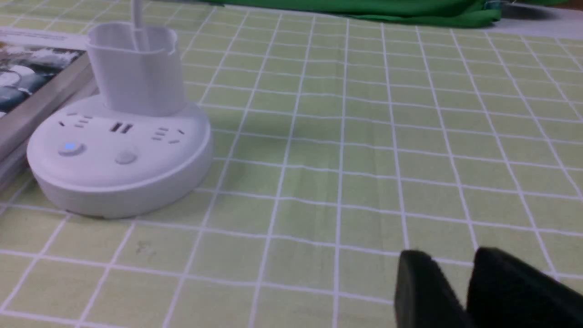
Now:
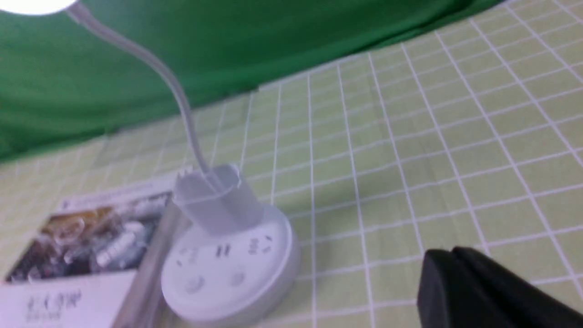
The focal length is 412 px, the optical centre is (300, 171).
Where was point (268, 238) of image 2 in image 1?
[180, 131]
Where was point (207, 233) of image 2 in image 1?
[110, 103]
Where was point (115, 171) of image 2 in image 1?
[25, 23]
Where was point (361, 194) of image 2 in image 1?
[295, 133]
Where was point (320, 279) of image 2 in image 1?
[222, 196]
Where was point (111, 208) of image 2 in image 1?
[2, 45]
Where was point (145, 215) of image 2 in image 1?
[41, 63]
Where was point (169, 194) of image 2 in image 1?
[81, 52]
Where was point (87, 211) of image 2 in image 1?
out of view
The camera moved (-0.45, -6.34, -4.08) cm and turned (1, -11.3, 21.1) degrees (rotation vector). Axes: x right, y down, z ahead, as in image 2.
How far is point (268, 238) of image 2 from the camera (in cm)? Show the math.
Same point in image 1: (180, 131)
Lens distortion: small
With the camera's turn undone = (180, 131) rotated by (-1, 11.3, -21.1) degrees = (258, 169)
Disparity in y = 169 - 238 = -69 px
Pixels from centre = 169 - 171 = -2 px
Depth = (focal length * move down - pixels from centre * move ahead) / disparity = (412 * (-6.34) - (-2) * (-4.08)) / (-69) = (-2612.08 - 8.16) / (-69) = -2620.24 / (-69) = 38.0 cm
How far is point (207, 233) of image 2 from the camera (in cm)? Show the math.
Same point in image 1: (110, 103)
Lens distortion: small
With the camera's turn undone = (110, 103) rotated by (-1, 11.3, -21.1) degrees = (191, 168)
Disparity in y = 168 - 233 = -65 px
Pixels from centre = 168 - 171 = -3 px
Depth = (focal length * move down - pixels from centre * move ahead) / disparity = (412 * (-6.34) - (-3) * (-4.08)) / (-65) = (-2612.08 - 12.24) / (-65) = -2624.32 / (-65) = 40.4 cm
